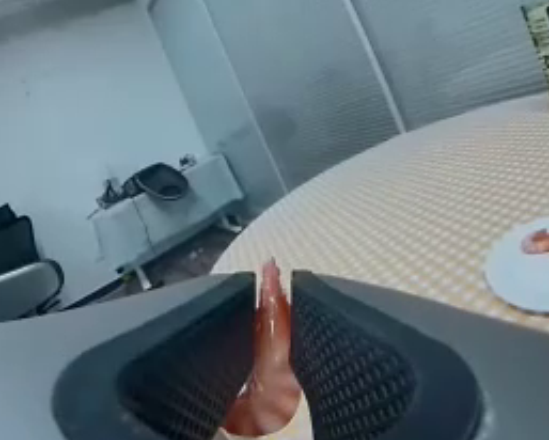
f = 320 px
Q1. Which of these two is further from the camera: the point at x=347, y=210, the point at x=167, y=73?
A1. the point at x=167, y=73

Q2. More than 1.6 metres between the camera and the point at x=197, y=154? Reply YES or NO.
A2. YES

Q3. Between the point at x=225, y=154 and the point at x=340, y=43, which is nearer the lens?
A3. the point at x=340, y=43

Q4. If you stretched a string from the point at x=340, y=43 straight to the point at x=189, y=103, how long would it be?
A4. 1.99 metres

Q5. Tell me the distance from the viewpoint to the point at x=189, y=103.
A5. 2.83 metres

Q6. What distance is the point at x=165, y=231 from the camera at?
A6. 2.59 metres

